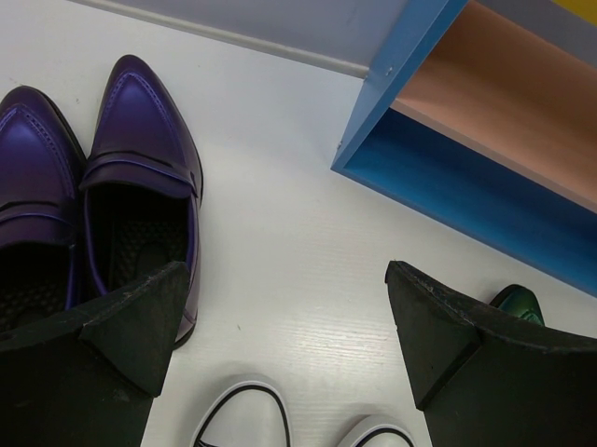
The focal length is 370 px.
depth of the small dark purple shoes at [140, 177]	0.290 m.
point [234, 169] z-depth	0.415 m.
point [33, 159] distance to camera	0.304 m.
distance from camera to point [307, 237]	0.410 m.
